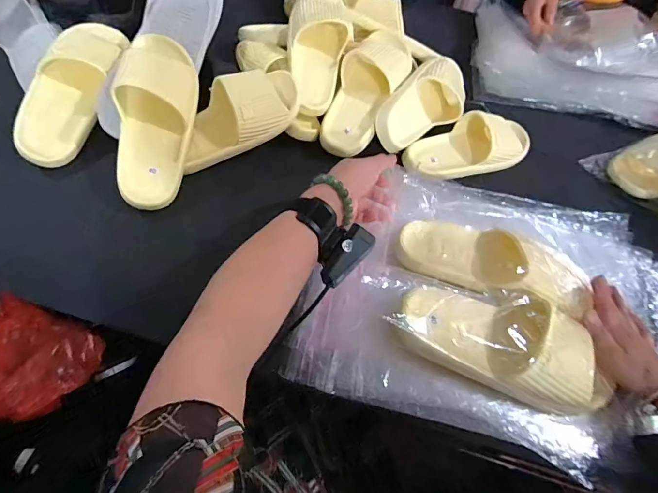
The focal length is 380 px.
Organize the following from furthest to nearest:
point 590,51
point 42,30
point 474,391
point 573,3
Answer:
point 573,3
point 590,51
point 42,30
point 474,391

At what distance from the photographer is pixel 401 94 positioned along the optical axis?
2.026 ft

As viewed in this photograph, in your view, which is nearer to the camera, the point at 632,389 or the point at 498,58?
the point at 632,389

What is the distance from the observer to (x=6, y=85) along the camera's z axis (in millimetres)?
657

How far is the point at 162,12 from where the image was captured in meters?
0.591

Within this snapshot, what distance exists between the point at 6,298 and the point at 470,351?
2.195 feet

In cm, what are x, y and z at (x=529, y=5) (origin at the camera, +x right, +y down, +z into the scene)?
(41.6, -50.3, 80.1)

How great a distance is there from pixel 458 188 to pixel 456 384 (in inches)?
11.34

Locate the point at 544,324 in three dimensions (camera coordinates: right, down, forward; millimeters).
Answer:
(233, 85, 417)

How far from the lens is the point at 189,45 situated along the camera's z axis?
1.934 ft

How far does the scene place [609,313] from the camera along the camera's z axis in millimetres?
495

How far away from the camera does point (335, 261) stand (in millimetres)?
396

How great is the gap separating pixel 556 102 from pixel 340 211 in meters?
0.616

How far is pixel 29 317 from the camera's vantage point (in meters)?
0.543

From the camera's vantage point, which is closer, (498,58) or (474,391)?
(474,391)

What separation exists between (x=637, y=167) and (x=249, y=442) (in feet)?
2.494

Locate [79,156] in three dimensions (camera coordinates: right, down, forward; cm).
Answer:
(-38.9, -14.0, 57.0)

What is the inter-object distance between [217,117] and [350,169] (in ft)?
0.786

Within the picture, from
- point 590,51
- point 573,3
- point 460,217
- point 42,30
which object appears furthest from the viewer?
point 573,3

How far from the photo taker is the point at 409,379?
431mm

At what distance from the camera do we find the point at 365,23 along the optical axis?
715 mm

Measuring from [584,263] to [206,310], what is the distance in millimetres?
523

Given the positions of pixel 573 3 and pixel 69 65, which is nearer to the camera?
pixel 69 65
